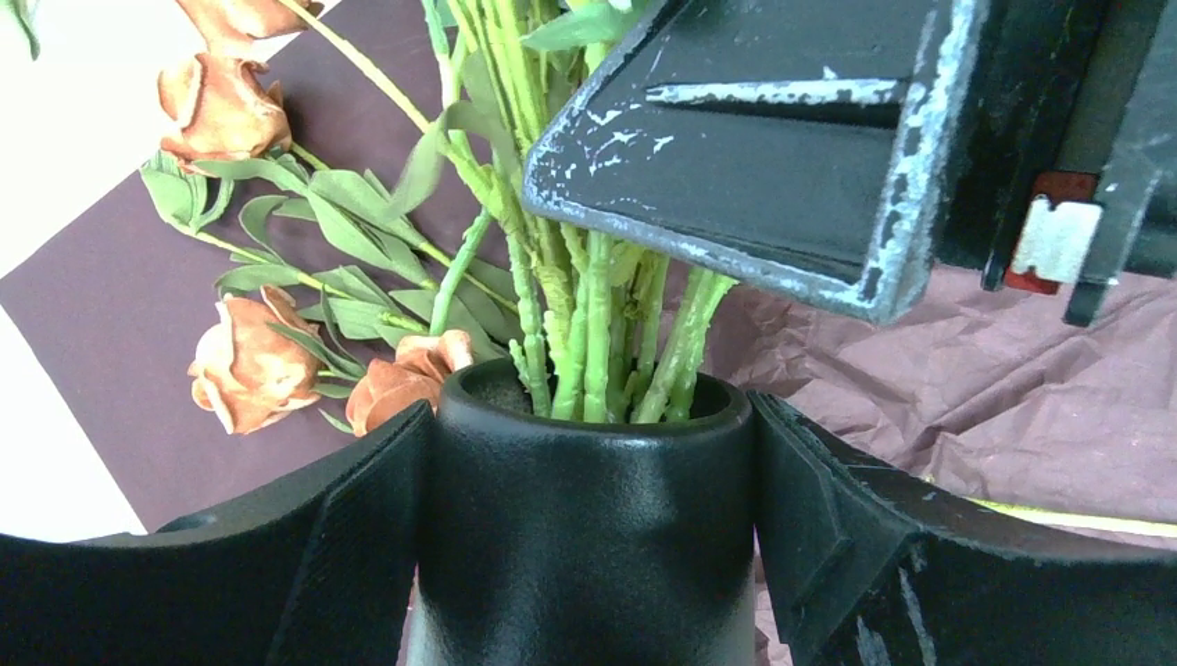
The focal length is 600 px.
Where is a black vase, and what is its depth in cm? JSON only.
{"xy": [586, 521], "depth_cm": 10.3}
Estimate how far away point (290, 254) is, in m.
0.23
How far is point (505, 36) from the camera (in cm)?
11.5
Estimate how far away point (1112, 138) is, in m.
0.06
